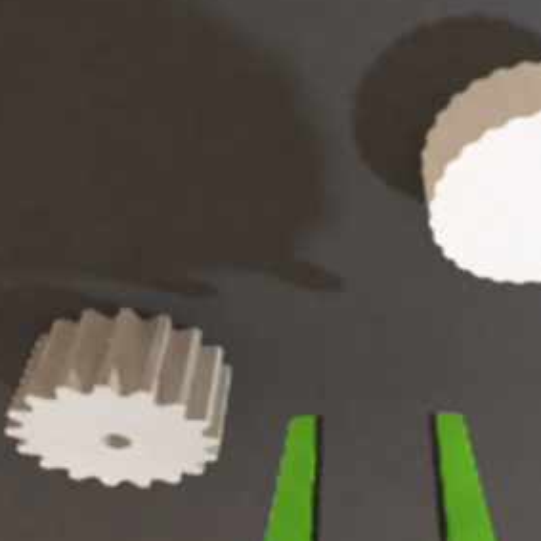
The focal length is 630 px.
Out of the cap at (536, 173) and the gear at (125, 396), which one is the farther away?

The gear

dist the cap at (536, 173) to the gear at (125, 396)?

~0.098 meters

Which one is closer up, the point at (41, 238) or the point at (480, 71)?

The point at (480, 71)

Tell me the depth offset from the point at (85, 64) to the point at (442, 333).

~0.046 meters

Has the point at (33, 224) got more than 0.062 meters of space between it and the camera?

Yes

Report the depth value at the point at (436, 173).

~0.104 meters

